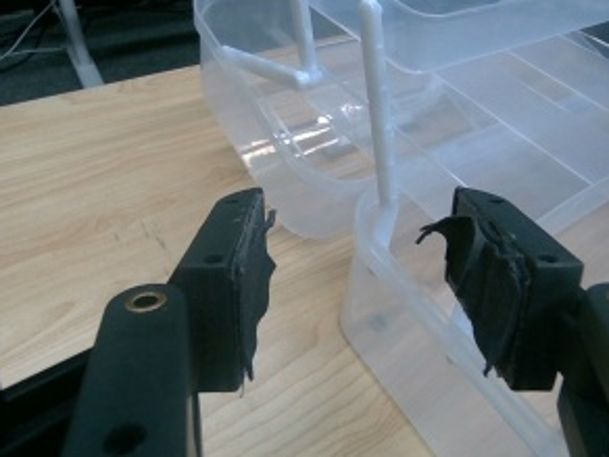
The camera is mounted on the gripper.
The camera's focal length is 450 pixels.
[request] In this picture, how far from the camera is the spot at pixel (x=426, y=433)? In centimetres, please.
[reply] About 26.2 cm.
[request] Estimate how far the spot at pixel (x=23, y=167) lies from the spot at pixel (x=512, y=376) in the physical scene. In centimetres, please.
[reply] About 41.3 cm.
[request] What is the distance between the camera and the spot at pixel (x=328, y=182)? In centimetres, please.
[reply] About 27.0 cm.
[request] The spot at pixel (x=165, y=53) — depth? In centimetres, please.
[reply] About 180.6 cm.
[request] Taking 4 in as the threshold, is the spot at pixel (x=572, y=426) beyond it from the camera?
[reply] No.
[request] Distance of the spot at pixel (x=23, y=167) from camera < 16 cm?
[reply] No.
